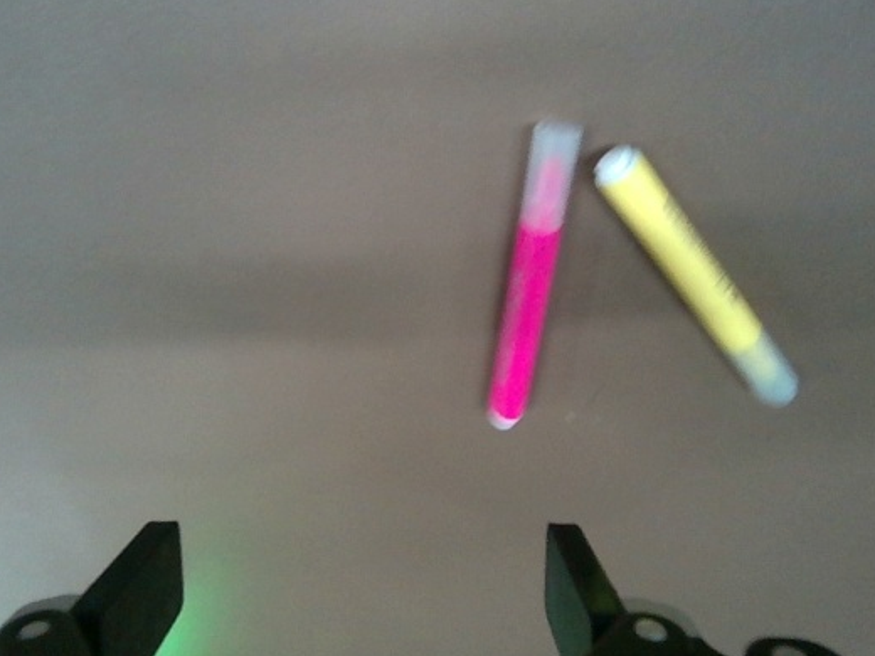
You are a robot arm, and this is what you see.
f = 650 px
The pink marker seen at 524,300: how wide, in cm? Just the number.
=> 1.7
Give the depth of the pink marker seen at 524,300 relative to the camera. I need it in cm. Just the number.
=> 25.2
